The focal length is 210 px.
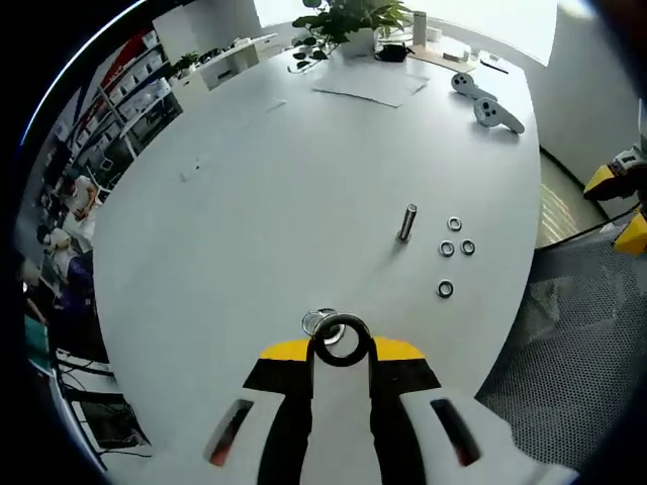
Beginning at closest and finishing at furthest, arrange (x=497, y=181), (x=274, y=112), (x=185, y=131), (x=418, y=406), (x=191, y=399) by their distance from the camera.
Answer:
(x=418, y=406), (x=191, y=399), (x=497, y=181), (x=274, y=112), (x=185, y=131)

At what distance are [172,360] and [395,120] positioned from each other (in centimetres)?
54.5

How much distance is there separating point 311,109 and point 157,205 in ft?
1.334

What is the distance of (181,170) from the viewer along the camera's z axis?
14.91 inches

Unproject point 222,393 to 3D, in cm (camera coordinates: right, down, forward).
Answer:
(-14.1, 18.0, 18.4)

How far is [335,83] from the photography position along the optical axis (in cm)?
44.4

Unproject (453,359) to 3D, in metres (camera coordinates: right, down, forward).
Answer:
(0.119, 0.118, 0.176)

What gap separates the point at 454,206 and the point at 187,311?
392 mm

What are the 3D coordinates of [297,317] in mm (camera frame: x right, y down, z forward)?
(-44, 78, 217)

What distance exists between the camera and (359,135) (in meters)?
0.327

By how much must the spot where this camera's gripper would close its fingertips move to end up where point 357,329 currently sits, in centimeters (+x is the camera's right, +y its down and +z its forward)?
(1.4, 0.3, 0.4)

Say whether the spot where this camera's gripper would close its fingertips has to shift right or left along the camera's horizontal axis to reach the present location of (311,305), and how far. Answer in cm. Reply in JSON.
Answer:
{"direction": "left", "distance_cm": 2.6}

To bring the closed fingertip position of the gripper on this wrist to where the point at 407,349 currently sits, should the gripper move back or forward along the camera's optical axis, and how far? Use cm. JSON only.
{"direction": "back", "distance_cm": 3.8}

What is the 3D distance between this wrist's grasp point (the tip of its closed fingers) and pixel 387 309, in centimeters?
10.1

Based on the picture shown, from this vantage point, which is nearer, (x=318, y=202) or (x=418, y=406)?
(x=418, y=406)

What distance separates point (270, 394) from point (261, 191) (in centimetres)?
29.2

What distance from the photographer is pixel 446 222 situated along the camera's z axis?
0.792 feet

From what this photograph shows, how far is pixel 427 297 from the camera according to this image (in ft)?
0.684

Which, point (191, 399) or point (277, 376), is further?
point (191, 399)

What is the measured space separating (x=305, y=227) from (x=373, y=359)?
0.199 meters

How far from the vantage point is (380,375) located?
0.070 metres

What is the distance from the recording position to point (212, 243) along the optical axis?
0.899ft

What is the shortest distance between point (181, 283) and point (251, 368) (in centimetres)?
16.9

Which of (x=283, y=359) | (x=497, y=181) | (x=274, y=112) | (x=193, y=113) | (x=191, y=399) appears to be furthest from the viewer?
(x=193, y=113)

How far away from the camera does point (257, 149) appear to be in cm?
35.1

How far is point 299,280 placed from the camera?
235mm

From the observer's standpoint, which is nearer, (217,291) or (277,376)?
(277,376)
